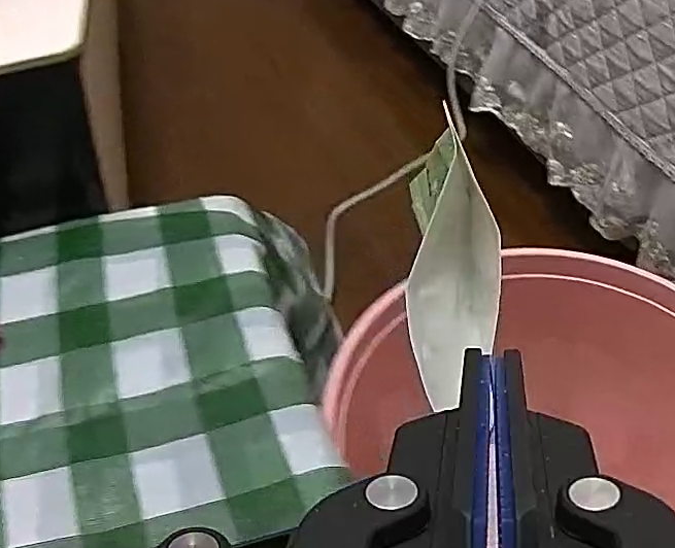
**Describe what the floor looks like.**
Dark brown, like wood

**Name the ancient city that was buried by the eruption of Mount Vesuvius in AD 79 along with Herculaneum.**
Pompeii was buried by that eruption along with Herculaneum.

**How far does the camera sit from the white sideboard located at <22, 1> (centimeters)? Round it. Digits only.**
33

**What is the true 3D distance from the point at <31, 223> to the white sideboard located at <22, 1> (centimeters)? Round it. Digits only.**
13

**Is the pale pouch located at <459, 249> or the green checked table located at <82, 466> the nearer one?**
pale pouch

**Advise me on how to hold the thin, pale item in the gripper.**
Grip it gently but firmly near its edge so that it doesn't crumple or slip.

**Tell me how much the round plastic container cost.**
I can't tell what it cost from a photo.

